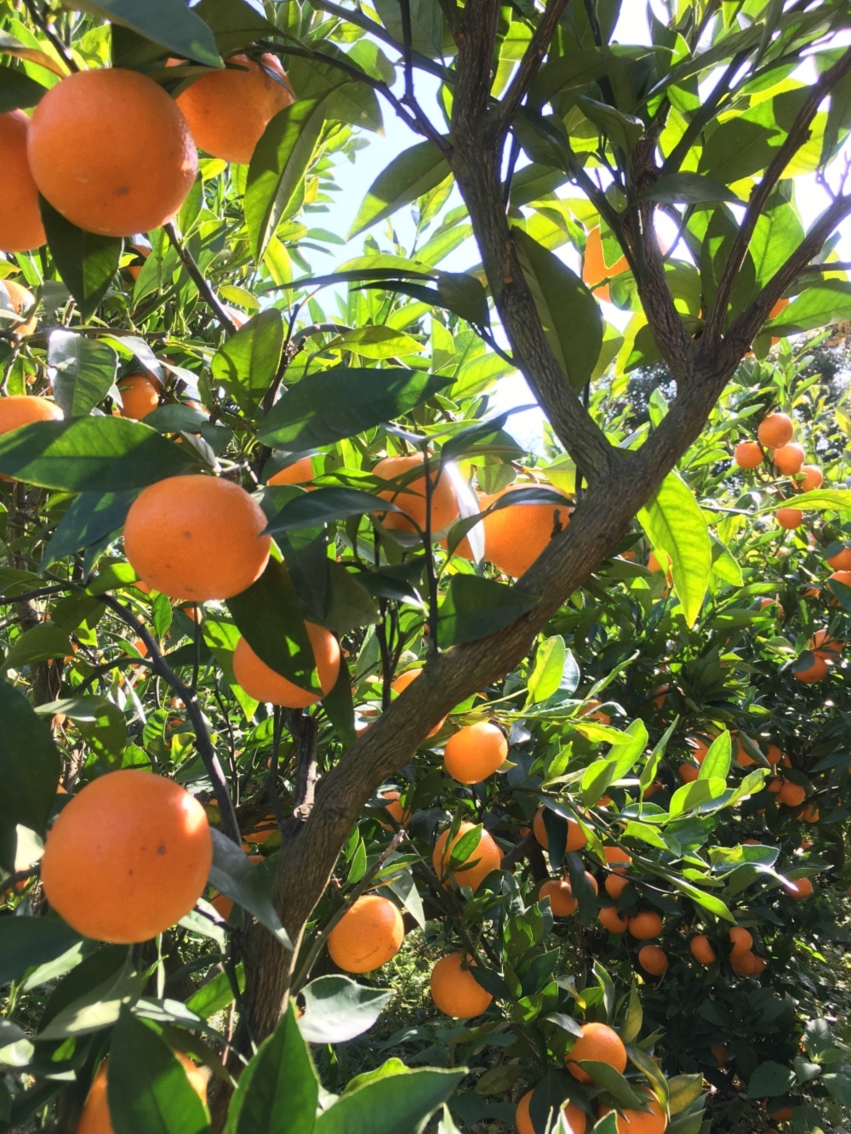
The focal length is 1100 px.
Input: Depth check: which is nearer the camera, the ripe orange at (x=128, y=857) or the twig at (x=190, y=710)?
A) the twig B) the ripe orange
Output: B
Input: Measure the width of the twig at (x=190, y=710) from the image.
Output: 0.6 cm
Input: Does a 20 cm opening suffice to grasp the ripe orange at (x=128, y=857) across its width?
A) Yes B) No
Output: A
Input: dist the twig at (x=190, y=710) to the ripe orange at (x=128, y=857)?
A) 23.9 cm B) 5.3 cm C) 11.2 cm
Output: C
